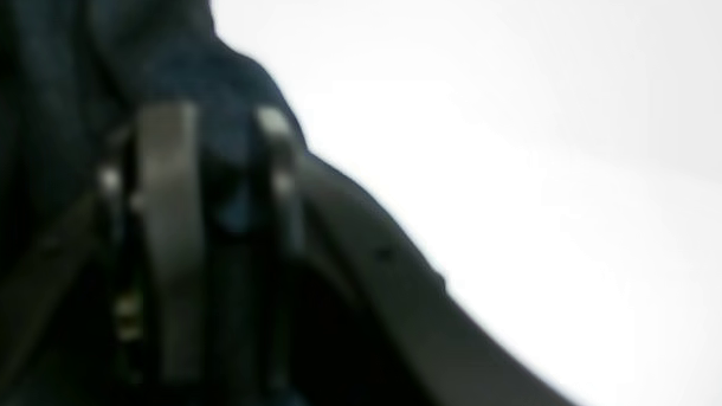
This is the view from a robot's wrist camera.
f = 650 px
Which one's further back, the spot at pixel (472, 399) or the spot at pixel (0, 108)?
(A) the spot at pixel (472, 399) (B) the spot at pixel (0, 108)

(B) the spot at pixel (0, 108)

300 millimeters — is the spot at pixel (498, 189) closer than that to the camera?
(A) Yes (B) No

(A) Yes

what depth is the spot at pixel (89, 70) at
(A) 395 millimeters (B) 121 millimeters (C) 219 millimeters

(B) 121 millimeters

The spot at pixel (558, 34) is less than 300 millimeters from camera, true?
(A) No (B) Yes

(B) Yes

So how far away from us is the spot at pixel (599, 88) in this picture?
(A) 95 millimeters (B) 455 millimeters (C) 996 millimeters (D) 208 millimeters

(D) 208 millimeters

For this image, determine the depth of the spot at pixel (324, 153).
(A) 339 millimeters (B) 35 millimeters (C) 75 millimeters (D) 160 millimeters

(D) 160 millimeters

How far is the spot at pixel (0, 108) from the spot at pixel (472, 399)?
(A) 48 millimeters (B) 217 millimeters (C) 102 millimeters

(C) 102 millimeters

